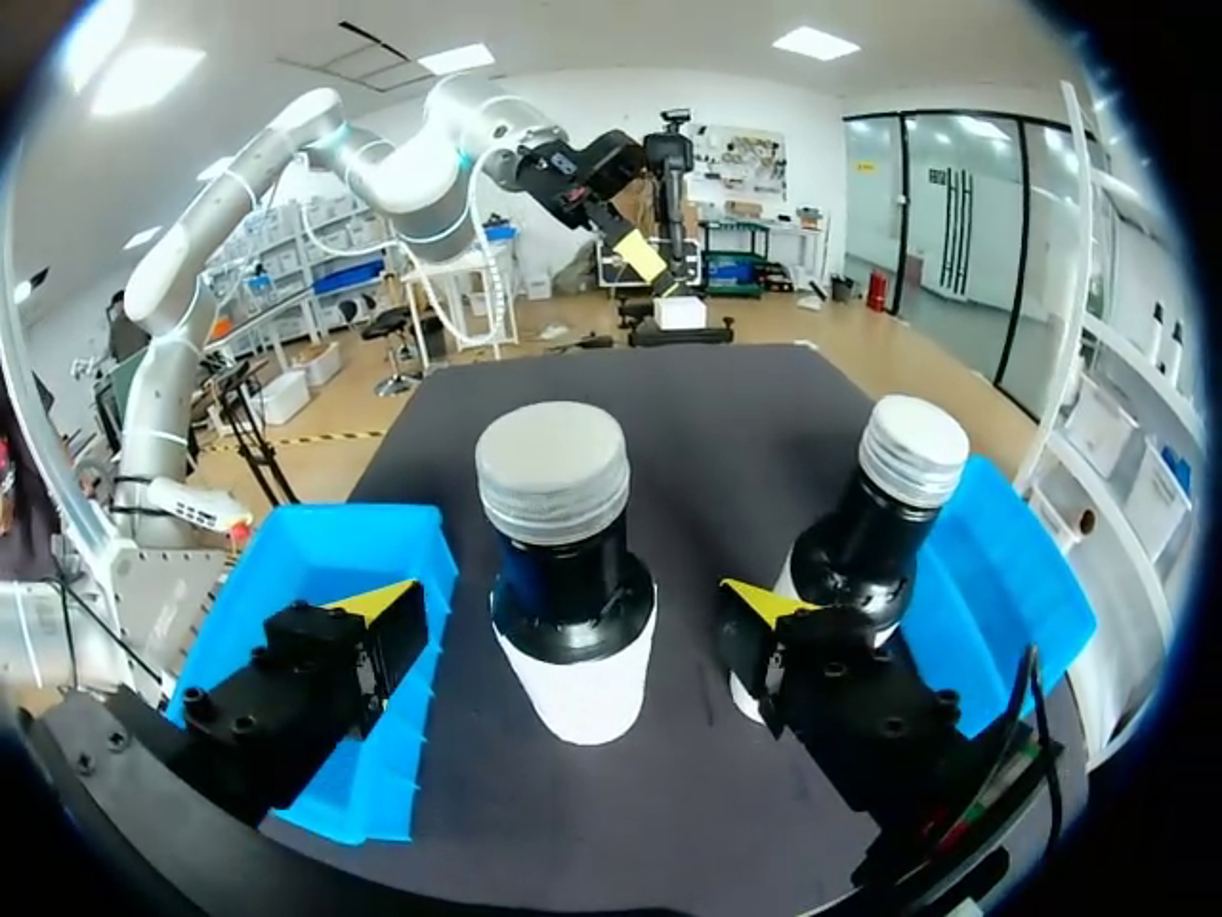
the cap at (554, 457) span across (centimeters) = 4
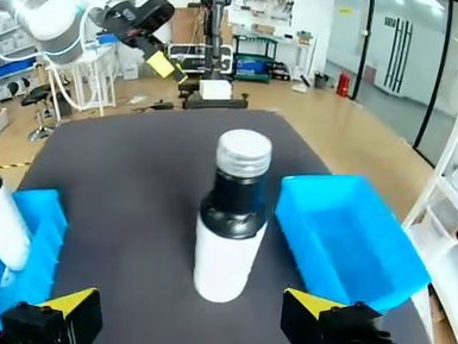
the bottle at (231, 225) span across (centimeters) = 6
